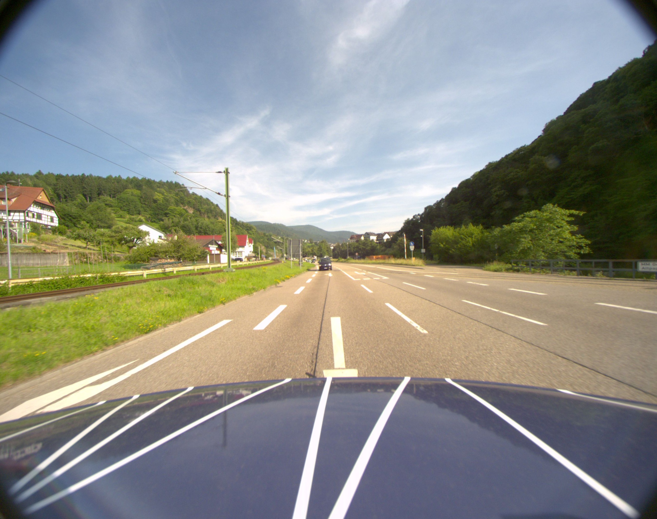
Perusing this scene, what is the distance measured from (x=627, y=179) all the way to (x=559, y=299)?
312 feet

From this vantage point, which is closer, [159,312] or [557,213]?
[159,312]

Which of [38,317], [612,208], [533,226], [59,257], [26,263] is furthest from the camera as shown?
[612,208]

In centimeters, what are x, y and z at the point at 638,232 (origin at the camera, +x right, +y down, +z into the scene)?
(7185, -678, 5366)

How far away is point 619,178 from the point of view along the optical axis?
72729mm

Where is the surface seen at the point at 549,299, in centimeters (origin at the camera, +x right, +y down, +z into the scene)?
(754, 130, 794)

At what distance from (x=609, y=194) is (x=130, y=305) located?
115m

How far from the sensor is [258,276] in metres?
17.4

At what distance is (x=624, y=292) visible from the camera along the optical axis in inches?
357

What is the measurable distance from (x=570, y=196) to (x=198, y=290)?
369 feet

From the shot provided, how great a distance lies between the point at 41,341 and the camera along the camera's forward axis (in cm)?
411

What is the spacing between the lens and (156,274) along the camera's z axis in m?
19.8

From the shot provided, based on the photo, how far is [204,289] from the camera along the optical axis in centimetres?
1043

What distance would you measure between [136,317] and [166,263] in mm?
30233

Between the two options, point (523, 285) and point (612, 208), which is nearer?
point (523, 285)

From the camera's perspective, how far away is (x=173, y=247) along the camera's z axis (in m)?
38.7

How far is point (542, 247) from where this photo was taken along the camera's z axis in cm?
2665

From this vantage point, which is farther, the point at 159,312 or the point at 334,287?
the point at 334,287

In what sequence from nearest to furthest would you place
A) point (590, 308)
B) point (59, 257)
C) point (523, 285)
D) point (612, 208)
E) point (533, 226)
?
point (590, 308)
point (523, 285)
point (533, 226)
point (59, 257)
point (612, 208)

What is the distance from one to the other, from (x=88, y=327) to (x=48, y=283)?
1097 centimetres

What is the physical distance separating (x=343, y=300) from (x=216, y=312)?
15.5ft

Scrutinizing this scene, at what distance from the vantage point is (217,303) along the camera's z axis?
8.55 meters

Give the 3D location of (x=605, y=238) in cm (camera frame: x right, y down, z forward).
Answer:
(7708, -668, 6448)
